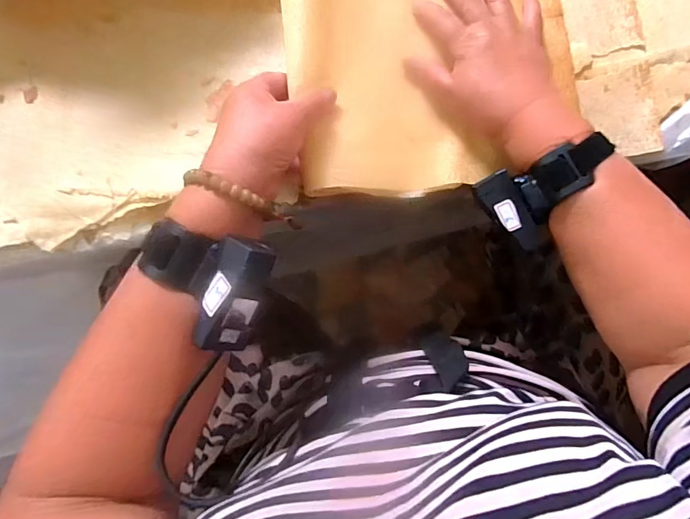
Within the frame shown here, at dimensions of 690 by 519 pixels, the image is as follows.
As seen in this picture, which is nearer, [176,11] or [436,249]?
[176,11]

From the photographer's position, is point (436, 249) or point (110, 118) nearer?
point (110, 118)

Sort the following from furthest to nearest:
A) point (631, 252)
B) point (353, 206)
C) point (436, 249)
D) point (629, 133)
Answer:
point (436, 249) → point (353, 206) → point (629, 133) → point (631, 252)

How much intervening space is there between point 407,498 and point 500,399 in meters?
0.11

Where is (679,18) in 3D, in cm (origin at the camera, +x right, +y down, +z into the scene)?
(32.4, -23.3, 36.5)

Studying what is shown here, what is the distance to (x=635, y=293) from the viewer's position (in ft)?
0.93

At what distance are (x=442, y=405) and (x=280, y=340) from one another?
260 millimetres

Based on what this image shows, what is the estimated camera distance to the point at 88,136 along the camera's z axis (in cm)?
43.9

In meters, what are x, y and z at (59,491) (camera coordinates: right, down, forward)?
(-0.157, 0.128, 0.282)

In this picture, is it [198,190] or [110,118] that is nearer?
[198,190]

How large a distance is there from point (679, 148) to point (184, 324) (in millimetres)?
439

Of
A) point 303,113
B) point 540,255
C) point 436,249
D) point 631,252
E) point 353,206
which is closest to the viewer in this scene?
point 631,252

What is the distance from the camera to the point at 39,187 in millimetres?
443

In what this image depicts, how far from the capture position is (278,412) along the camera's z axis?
435 millimetres

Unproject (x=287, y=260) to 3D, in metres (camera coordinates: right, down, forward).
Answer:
(-0.074, -0.002, 0.613)

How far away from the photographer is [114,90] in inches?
17.50

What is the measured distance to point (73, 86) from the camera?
17.69 inches

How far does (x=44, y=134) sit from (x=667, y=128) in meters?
0.59

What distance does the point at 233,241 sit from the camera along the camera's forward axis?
270 millimetres

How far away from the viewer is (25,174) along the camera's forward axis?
1.471ft

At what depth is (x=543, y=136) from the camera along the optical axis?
1.005 ft

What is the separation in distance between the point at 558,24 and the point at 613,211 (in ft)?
0.69

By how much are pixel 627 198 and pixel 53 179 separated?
495 mm
